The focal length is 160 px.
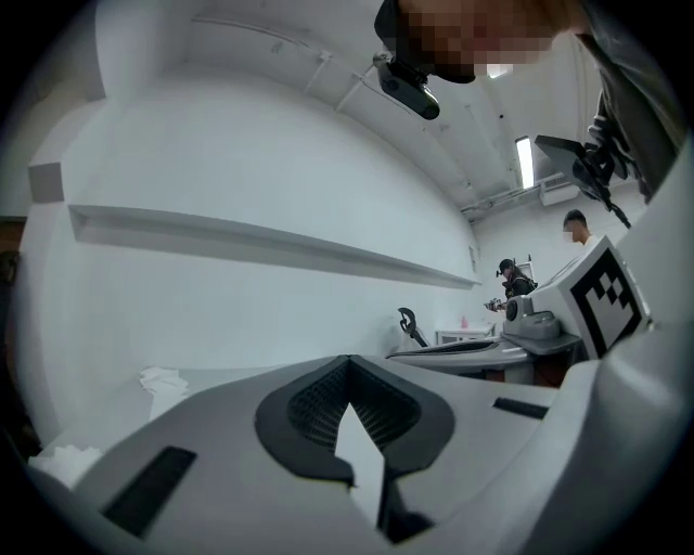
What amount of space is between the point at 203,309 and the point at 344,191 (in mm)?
1172

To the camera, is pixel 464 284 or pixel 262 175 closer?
pixel 262 175

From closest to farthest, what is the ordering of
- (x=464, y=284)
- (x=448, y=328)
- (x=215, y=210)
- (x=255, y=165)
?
1. (x=215, y=210)
2. (x=255, y=165)
3. (x=448, y=328)
4. (x=464, y=284)

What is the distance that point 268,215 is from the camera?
788 mm

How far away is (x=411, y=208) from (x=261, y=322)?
1780 mm

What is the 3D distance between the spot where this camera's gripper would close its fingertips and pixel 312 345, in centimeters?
96.2

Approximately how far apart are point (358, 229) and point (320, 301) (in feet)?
1.88

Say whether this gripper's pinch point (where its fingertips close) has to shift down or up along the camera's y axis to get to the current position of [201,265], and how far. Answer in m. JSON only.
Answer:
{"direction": "up", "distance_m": 0.119}

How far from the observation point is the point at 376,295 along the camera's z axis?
4.394 ft

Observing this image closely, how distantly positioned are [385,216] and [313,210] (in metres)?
0.69

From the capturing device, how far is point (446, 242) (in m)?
2.09

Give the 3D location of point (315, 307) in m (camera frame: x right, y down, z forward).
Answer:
(-0.204, 0.191, 1.024)

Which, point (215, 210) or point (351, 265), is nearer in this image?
point (215, 210)

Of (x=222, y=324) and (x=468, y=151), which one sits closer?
(x=222, y=324)

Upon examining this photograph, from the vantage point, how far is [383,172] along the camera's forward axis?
4.935 ft

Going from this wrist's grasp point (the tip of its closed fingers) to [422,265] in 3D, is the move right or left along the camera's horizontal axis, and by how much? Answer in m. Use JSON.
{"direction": "right", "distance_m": 0.755}

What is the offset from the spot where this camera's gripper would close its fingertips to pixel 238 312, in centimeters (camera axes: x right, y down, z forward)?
(-58.6, 13.4, 65.7)

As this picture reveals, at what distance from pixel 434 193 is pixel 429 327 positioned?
203.8 cm

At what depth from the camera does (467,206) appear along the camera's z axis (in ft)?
9.50

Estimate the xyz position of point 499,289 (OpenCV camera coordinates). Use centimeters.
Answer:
(335.2, 27.3, 283.2)

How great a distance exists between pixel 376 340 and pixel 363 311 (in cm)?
27.3

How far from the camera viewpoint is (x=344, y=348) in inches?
42.64

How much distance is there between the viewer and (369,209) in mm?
1256

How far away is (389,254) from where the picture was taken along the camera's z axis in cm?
129.7

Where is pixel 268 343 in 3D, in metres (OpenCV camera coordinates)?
(-0.439, 0.367, 0.829)

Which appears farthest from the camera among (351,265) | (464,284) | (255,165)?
(464,284)

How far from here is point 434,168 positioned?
2119 millimetres
